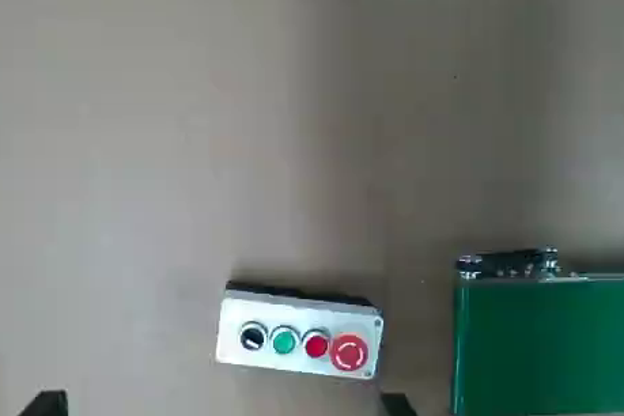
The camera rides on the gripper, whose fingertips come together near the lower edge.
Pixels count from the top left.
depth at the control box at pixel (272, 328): 549 mm.
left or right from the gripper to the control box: Right.
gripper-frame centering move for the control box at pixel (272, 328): 20 mm to the right and 100 mm down.
